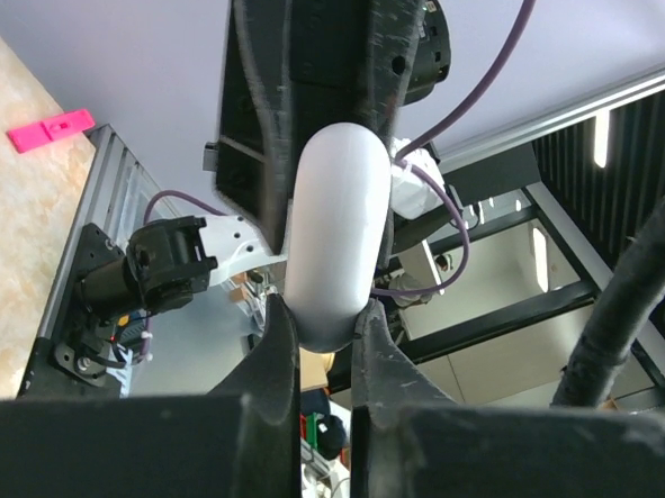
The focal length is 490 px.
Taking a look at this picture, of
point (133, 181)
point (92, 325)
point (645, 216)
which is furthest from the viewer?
point (645, 216)

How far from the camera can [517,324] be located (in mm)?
4103

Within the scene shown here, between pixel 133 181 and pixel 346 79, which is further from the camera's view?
pixel 133 181

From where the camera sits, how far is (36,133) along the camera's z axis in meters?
0.551

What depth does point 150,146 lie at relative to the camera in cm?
77.1

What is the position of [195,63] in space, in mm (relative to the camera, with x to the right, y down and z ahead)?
(-196, -265, 690)

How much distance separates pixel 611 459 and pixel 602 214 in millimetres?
4463

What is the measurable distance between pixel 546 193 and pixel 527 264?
70.8 cm

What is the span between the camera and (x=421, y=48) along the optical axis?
278 mm

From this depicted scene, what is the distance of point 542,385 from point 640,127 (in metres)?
2.087

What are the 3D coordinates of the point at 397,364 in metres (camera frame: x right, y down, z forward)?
(0.013, 0.022, 0.095)

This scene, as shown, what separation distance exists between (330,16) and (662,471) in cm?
18.1

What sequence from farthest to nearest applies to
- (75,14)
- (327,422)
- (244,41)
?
(327,422)
(75,14)
(244,41)

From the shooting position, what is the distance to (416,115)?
2.664 feet

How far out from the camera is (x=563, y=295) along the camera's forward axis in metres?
4.115

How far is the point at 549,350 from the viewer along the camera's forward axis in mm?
4011

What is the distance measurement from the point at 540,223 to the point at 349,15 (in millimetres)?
4625

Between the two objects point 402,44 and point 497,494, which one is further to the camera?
point 402,44

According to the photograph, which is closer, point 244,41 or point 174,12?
point 244,41

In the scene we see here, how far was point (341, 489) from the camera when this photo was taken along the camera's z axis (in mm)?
1031

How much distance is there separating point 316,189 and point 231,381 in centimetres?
5.2

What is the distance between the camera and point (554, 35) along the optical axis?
29.28 inches

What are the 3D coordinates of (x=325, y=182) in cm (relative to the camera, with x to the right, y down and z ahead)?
(-0.2, -1.6, 11.8)
